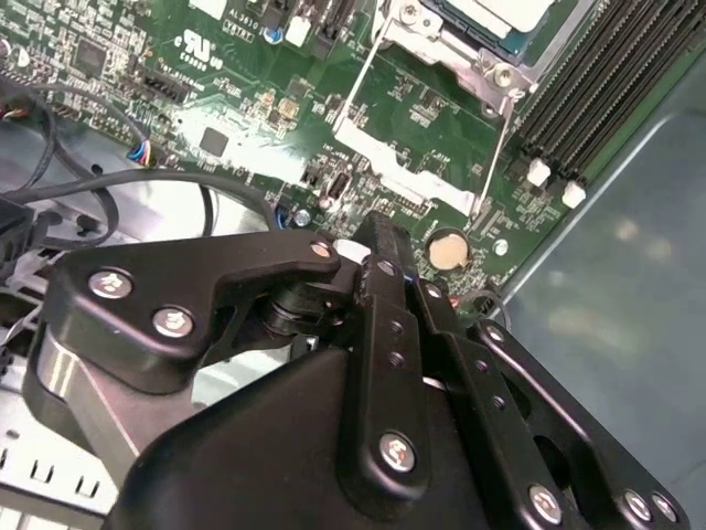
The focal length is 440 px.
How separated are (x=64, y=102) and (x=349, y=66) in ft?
0.422

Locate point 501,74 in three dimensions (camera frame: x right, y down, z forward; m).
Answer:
(0.063, -0.079, 0.182)

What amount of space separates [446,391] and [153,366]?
2.29 inches

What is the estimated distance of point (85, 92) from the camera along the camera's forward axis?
0.611ft

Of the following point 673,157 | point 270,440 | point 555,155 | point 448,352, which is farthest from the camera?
point 555,155

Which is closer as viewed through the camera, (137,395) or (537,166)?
(137,395)

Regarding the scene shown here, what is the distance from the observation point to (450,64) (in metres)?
0.181

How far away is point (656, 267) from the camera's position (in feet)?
0.525

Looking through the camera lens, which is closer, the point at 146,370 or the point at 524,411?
the point at 146,370

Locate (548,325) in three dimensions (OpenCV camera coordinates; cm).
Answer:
(9.0, 2.8, 19.7)

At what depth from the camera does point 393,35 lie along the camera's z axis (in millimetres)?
177

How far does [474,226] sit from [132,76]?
173mm

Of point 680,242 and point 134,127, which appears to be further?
point 134,127

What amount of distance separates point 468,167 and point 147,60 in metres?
0.150

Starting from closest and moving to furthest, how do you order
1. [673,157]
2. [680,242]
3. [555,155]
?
[680,242]
[673,157]
[555,155]

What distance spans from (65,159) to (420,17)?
16.9 centimetres

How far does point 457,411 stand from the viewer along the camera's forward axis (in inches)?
3.39

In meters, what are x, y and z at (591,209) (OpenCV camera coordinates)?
(0.114, -0.025, 0.206)

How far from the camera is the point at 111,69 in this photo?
7.35 inches

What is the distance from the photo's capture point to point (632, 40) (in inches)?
7.05

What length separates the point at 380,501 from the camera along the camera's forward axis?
0.057m

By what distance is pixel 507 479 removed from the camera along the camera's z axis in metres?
0.067

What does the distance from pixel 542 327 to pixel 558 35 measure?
12.6 centimetres
